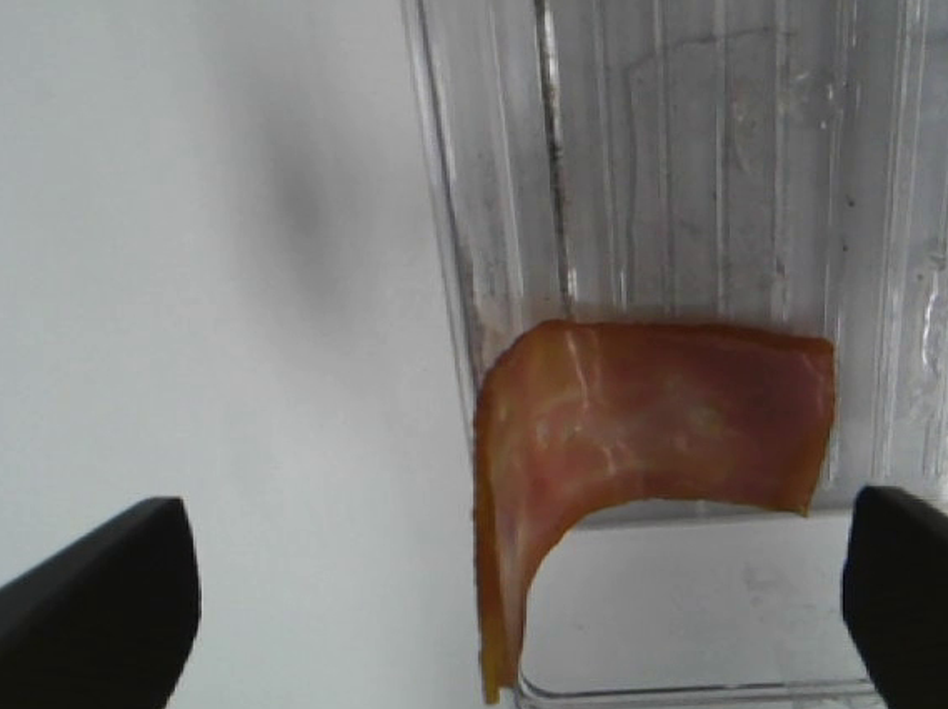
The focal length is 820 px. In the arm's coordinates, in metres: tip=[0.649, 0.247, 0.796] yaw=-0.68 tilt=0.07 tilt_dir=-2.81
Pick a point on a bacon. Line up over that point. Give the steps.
Bacon: pixel (598, 416)
Where the gripper would land: (524, 427)
Offset right in the picture: about 0.016 m
Offset up in the picture: about -0.009 m
Picture right, in the arm's axes = (cos(yaw), sin(yaw)) = (cos(-0.68), sin(-0.68)) = (0.778, -0.629)
Picture up, in the arm's axes = (-sin(yaw), cos(yaw)) = (0.629, 0.778)
Move = offset right * picture right + offset up * picture up = 0.016 * (0.778, -0.629) + (-0.009) * (0.629, 0.778) = (0.007, -0.017) m
Target = tip + move = (0.649, 0.247) + (0.007, -0.017) = (0.656, 0.230) m
Length of the move = sqrt(0.007^2 + (-0.017)^2) = 0.018 m
Lined up before moving (within 0.02 m)? 0.018 < 0.02, so yes
